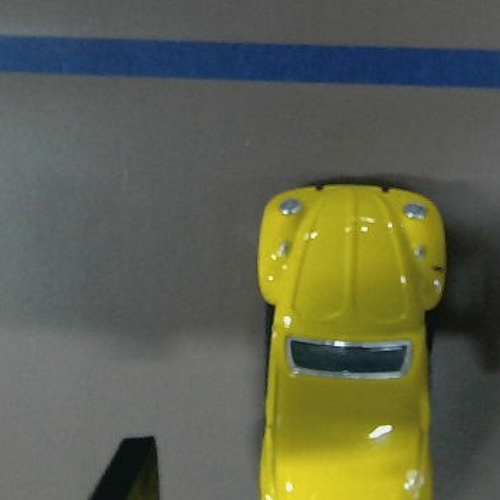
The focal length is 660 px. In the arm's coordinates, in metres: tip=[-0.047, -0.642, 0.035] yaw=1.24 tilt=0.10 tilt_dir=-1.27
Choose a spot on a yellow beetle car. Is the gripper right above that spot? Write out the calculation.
Yellow beetle car: at (346, 364)
Where the gripper would land: (362, 445)
Error right in the picture ~ -0.003 m
Error up in the picture ~ 0.019 m
Picture right, in the arm's axes = (cos(yaw), sin(yaw)) = (cos(1.24), sin(1.24)) = (0.325, 0.946)
Picture up, in the arm's axes = (-sin(yaw), cos(yaw)) = (-0.946, 0.325)
Move = error right * picture right + error up * picture up = -0.003 * (0.325, 0.946) + 0.019 * (-0.946, 0.325) = (-0.019, 0.003) m
New position = tip + move = (-0.047, -0.642) + (-0.019, 0.003) = (-0.066, -0.639) m
Length of the move = sqrt((-0.019)**2 + 0.003**2) = 0.019 m
Lined up (within 0.02 m)? 0.019 < 0.02, so yes
